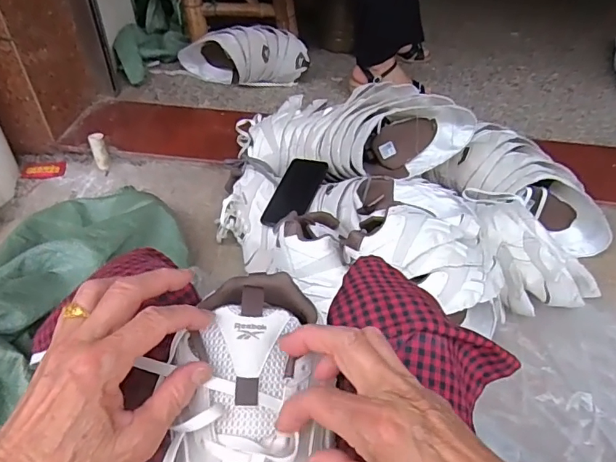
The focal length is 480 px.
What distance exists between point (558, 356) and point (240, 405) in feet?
2.152

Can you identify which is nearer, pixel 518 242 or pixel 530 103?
pixel 518 242

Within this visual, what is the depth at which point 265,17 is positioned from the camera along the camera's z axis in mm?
1317

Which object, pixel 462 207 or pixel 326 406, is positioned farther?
pixel 462 207

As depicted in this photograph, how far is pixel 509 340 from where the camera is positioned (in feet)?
2.735

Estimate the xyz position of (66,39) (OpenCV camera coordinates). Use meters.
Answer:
(-0.550, -0.436, 1.102)

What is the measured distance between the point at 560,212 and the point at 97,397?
2.905 feet

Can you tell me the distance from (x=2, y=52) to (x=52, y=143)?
0.215m

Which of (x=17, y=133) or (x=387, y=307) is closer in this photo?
(x=387, y=307)

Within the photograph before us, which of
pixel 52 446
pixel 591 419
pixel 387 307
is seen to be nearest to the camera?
pixel 52 446

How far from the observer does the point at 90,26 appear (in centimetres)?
113.2

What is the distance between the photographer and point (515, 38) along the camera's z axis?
1.495m

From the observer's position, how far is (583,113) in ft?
3.980

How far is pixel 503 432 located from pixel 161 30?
1.327 metres

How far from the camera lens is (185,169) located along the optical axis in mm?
1066

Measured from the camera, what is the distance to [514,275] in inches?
30.73

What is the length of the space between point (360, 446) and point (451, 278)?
439 millimetres

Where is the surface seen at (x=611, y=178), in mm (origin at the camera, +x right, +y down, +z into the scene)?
(653, -112, 1039)

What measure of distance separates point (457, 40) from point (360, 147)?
0.857 m

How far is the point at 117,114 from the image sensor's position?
118.8cm

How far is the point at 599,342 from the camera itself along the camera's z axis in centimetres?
80.7

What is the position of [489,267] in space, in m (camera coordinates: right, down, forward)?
(0.271, 0.054, 0.721)

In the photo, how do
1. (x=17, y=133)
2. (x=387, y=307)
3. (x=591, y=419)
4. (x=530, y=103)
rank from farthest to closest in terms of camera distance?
(x=530, y=103) > (x=17, y=133) > (x=591, y=419) > (x=387, y=307)
